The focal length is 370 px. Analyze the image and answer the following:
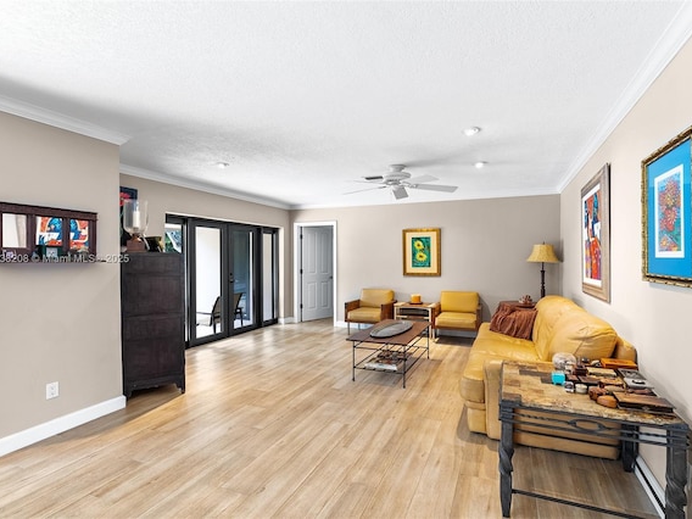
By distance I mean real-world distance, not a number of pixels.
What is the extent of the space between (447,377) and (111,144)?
13.4 ft

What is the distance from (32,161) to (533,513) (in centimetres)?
402

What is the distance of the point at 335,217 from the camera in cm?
727

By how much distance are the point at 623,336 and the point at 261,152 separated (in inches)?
142

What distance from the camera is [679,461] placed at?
1.56m

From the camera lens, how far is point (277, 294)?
24.6 ft

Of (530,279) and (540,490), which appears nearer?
(540,490)

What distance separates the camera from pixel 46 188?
2.91 m

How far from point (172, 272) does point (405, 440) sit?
2.72m

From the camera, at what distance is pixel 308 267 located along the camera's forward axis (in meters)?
7.83

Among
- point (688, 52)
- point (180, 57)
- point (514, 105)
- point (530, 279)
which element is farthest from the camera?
point (530, 279)

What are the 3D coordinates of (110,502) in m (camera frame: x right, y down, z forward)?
(-1.33, 1.38, 2.16)

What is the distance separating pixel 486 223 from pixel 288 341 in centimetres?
382

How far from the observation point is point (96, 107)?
111 inches

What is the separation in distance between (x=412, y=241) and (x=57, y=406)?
523 centimetres

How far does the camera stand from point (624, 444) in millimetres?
2295

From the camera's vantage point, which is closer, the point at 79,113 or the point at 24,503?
the point at 24,503

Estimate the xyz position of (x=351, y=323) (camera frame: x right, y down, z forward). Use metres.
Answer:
(0.12, 1.23, 7.07)

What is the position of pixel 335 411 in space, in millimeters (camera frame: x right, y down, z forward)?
(-87, 1366, 3334)

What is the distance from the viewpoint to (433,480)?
2.27 metres

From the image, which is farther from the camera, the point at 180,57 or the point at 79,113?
the point at 79,113

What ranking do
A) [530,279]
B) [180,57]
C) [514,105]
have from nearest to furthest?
1. [180,57]
2. [514,105]
3. [530,279]

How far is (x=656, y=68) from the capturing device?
1.95 m
